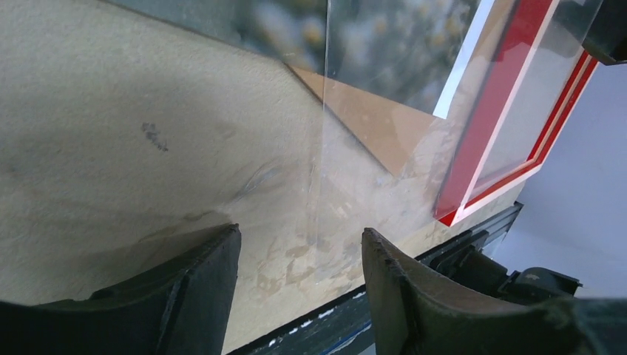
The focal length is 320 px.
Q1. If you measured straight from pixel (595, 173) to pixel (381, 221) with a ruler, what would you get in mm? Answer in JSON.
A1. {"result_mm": 573}

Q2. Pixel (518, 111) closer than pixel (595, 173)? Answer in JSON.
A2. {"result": true}

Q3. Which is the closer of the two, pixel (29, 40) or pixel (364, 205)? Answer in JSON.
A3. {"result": "pixel (29, 40)"}

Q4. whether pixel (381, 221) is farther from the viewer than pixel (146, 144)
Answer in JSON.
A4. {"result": true}

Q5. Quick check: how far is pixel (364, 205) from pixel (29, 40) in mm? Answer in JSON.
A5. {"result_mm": 186}

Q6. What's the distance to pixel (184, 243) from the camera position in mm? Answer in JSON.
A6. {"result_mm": 133}

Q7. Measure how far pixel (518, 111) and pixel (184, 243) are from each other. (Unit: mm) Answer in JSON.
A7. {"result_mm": 383}

